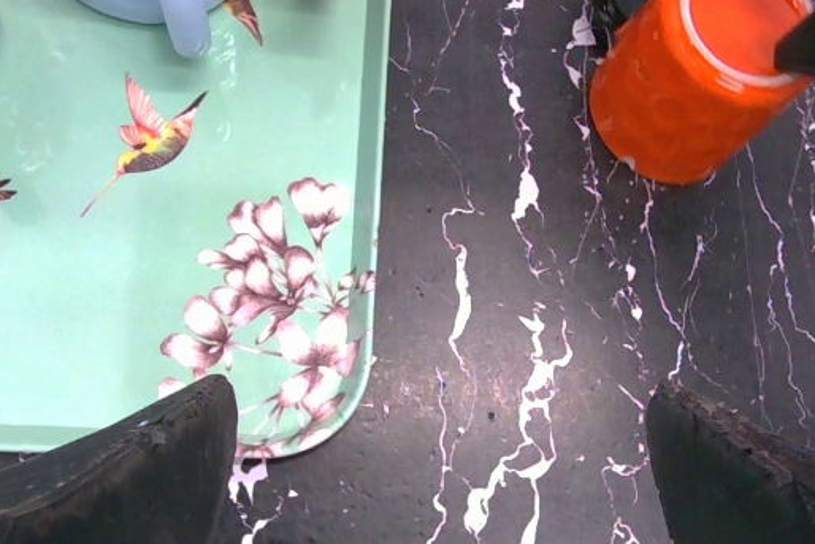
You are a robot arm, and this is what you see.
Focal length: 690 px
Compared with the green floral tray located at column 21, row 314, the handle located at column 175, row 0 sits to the right in the photo.
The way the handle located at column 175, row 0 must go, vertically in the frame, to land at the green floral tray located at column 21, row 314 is down.
